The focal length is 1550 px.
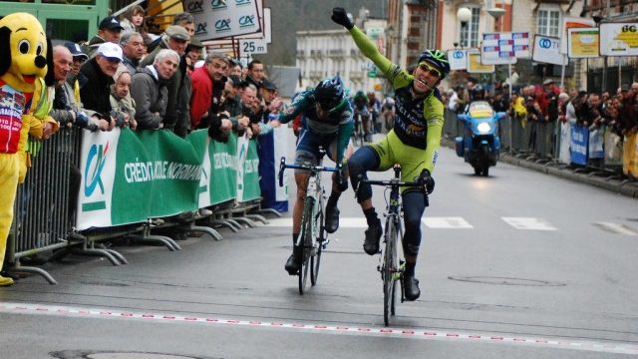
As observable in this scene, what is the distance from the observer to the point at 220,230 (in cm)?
1800

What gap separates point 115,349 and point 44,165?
3.85 metres

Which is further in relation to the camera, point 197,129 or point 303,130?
point 197,129

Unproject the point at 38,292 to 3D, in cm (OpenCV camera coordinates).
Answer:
(-198, 80, 1094)

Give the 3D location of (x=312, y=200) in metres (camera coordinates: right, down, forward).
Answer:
(-0.05, 0.17, 12.32)

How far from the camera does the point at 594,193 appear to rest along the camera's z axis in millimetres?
29672

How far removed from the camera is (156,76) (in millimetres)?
15031

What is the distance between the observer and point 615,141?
103 ft

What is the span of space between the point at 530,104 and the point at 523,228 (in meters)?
24.4

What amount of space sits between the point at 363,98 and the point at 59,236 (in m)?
43.3

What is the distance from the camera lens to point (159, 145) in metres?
15.2

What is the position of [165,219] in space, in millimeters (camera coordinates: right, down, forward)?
(-1570, 414, 15938)

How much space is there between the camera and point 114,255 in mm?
13375

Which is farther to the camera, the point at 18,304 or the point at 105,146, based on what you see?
the point at 105,146

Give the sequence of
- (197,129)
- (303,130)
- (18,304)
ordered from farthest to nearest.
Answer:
(197,129) → (303,130) → (18,304)

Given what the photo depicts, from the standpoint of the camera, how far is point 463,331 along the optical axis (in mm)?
10141

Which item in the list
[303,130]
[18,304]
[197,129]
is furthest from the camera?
[197,129]

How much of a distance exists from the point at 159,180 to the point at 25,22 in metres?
4.45

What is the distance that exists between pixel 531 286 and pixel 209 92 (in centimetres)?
530

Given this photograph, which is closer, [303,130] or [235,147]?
[303,130]

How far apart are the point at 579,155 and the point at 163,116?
2224 centimetres

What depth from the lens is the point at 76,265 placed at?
1288cm

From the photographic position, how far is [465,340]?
970 cm
